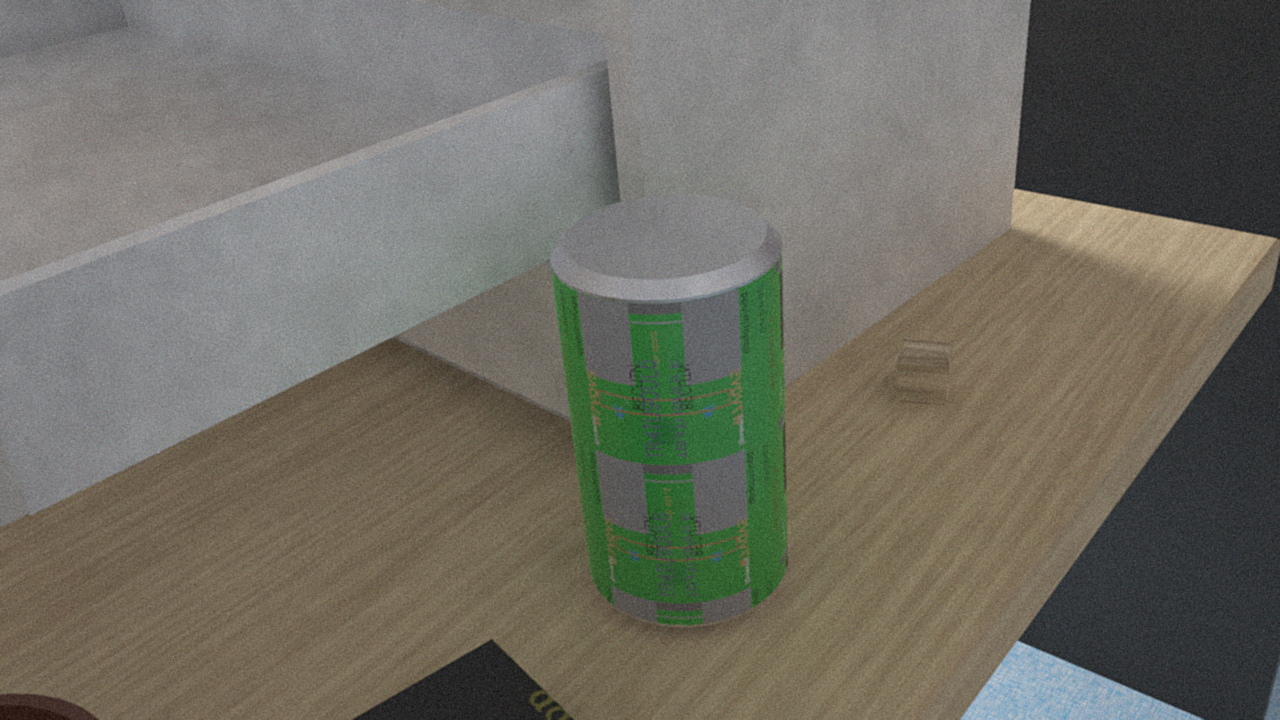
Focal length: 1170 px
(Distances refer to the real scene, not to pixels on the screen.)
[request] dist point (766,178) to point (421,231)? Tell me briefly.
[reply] Straight line: 144 mm.
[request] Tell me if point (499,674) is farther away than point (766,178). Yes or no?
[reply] No.
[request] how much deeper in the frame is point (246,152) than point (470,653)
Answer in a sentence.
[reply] The gap is 177 mm.
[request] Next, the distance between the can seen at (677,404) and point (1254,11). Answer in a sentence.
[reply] My estimate is 716 mm.
